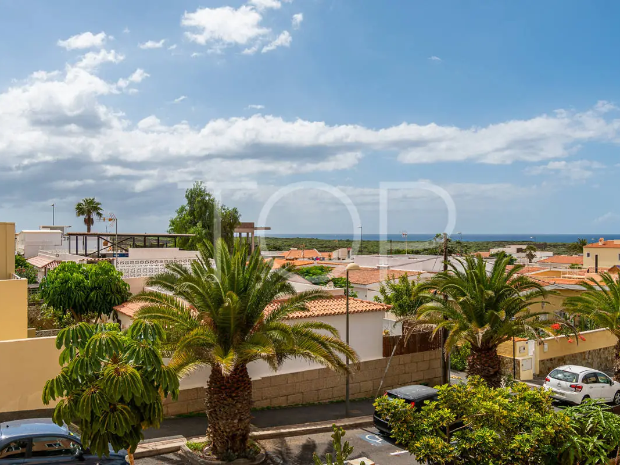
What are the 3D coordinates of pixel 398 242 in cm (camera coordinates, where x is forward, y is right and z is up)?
(2948, 516, -60)

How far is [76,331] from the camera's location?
8.63 m

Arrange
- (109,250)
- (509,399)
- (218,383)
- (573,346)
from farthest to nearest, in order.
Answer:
(109,250), (573,346), (218,383), (509,399)

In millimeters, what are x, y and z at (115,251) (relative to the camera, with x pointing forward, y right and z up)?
(37537, -14306, -1402)

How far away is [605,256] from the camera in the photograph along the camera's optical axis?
58980 mm

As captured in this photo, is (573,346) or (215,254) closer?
(215,254)

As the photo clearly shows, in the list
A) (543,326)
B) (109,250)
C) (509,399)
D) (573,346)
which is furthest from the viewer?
(109,250)

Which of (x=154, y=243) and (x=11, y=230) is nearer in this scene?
(x=11, y=230)

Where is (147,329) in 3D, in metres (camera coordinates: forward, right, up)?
(8.92, -2.84, -1.70)

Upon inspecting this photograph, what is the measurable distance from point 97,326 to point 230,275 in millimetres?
4249

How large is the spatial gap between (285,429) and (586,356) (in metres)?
18.4

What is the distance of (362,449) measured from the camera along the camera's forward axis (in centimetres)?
1382

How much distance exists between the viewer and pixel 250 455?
41.6 ft

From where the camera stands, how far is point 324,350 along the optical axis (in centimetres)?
1291

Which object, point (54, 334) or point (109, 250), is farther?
point (109, 250)

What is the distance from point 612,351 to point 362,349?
16606mm

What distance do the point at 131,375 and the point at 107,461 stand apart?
2.73 meters

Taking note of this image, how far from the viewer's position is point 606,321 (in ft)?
72.2

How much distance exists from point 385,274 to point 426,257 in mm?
8065

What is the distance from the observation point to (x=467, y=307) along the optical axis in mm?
17382

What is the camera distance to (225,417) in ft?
41.0

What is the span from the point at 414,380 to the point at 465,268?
227 inches

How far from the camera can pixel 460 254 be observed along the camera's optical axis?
71.6 feet
